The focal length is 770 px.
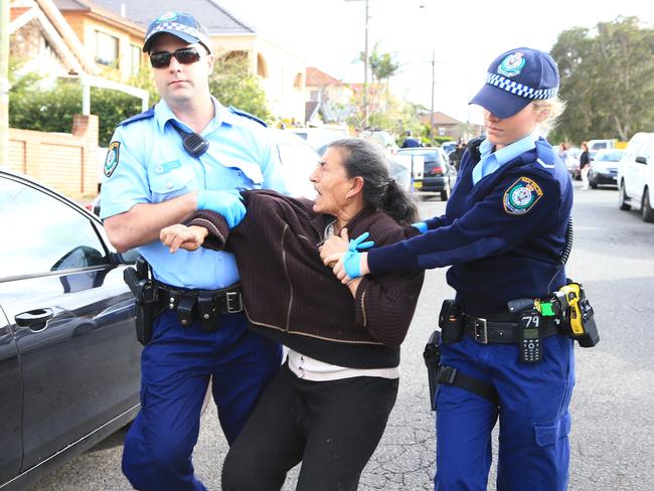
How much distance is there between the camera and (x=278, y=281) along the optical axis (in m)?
2.79

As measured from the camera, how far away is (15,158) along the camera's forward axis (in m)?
18.2

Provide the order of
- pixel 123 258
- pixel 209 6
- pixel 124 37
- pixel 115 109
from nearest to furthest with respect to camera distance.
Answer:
pixel 123 258
pixel 115 109
pixel 124 37
pixel 209 6

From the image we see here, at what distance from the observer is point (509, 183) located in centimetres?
258

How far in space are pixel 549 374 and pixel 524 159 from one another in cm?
75

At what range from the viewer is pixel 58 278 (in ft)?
11.4

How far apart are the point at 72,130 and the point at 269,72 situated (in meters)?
25.6

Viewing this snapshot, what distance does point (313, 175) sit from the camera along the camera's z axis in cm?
287

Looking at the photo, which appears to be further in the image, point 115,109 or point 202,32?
point 115,109

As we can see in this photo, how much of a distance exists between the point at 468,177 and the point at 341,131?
14554 millimetres

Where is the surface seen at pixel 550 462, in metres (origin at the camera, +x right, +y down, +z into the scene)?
(0.76, 0.74, 2.63)

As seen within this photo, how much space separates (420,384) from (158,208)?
3122 mm

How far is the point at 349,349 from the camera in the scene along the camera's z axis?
2701 millimetres

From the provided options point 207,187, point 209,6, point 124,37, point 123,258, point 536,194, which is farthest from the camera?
point 209,6

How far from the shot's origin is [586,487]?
3.85 metres

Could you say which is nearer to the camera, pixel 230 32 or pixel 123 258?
pixel 123 258

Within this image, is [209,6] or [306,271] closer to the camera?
[306,271]

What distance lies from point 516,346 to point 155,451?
134 centimetres

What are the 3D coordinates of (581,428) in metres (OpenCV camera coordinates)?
(1.53, 1.10, 4.65)

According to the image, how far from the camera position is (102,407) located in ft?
11.8

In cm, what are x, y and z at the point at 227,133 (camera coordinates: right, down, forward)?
(-40, -45, 312)

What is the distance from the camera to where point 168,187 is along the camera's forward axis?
9.61 ft

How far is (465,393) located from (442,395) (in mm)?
97
